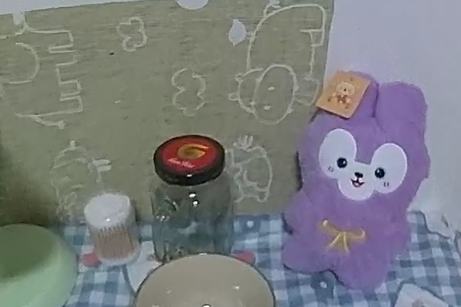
Q1. If the arm must approach the purple plush rabbit located at x=363, y=168 from the side without crossing over the black lid located at x=187, y=157 in the image, should it come from the right or left?
a: right
b: left
A1. a: right

Q2. If a sheet were pulled sideways across the picture so it covered the purple plush rabbit located at x=363, y=168 before the black lid located at x=187, y=157, which side would it come from, left or right?
a: right
b: left
A2. a: right

